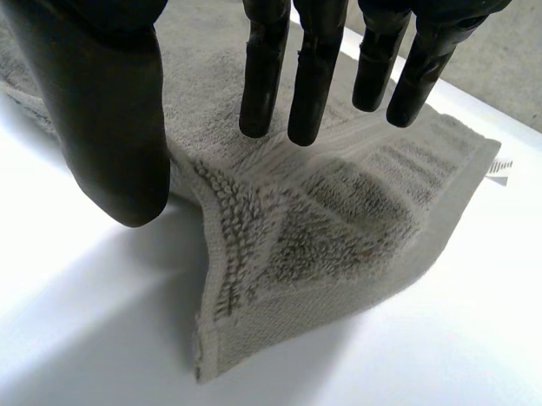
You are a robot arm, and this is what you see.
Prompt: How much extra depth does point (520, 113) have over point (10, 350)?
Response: by 16.0 inches

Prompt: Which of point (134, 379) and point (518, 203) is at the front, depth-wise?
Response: point (134, 379)

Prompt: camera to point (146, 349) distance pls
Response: Around 7.8 inches.

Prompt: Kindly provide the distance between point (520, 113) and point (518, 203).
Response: About 10.9 inches apart.

